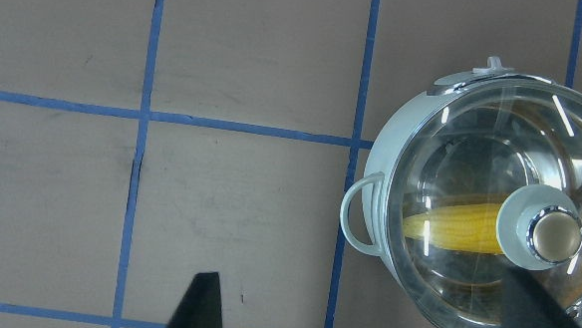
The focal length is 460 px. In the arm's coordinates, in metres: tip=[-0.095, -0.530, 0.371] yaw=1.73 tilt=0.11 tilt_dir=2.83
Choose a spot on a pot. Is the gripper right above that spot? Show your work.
Pot: at (399, 172)
Going straight down, the gripper lands at: (317, 162)
Offset right in the image ≈ 0.066 m
Offset up in the image ≈ 0.005 m, after correcting for the viewing angle (in raw pixels, the point is below the landing spot)
Image right, in the arm's axes = (cos(yaw), sin(yaw)) = (cos(1.73), sin(1.73)) = (-0.159, 0.987)
Image up, in the arm's axes = (-sin(yaw), cos(yaw)) = (-0.987, -0.159)
Move = offset right · image right + offset up · image up = 0.066 · (-0.159, 0.987) + 0.005 · (-0.987, -0.159) = (-0.015, 0.064) m
Goal = tip + move = (-0.095, -0.530) + (-0.015, 0.064) = (-0.110, -0.466) m
Distance to move = √((-0.015)² + 0.064²) = 0.066 m
Lined up (within 0.02 m)? 0.066 ≥ 0.02, so no
